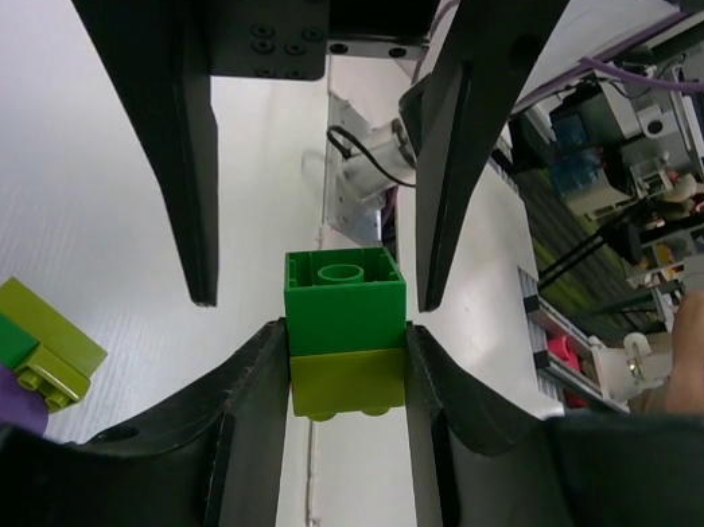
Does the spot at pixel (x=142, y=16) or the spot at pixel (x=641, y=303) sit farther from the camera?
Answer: The spot at pixel (x=641, y=303)
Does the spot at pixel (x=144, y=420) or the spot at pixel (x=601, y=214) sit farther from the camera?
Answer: The spot at pixel (x=601, y=214)
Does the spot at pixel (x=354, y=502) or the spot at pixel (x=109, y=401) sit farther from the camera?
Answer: The spot at pixel (x=354, y=502)
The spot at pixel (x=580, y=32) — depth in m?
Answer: 0.410 meters
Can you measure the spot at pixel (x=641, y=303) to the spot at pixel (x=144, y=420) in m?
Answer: 3.565 meters
